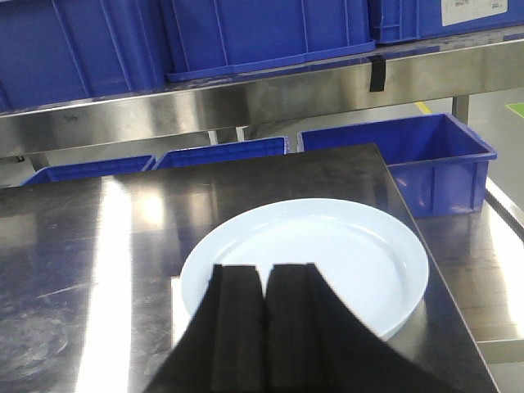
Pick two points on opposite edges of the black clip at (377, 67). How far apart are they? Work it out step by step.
Actual span ≈ 4.5 cm
Edge pixels: (377, 55), (377, 91)
Span in pixels = 91 − 55 = 36 px
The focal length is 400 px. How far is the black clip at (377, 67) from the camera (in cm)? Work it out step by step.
Distance from the camera = focal length × actual span / span in pixels = 400 × 4.5 / 36 = 50.0 cm
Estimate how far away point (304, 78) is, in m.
0.505
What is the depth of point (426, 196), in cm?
104.6
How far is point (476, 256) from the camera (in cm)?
91.6
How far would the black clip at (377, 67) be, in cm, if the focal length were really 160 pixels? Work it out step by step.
Distance from the camera = focal length × actual span / span in pixels = 160 × 4.5 / 36 = 20.0 cm
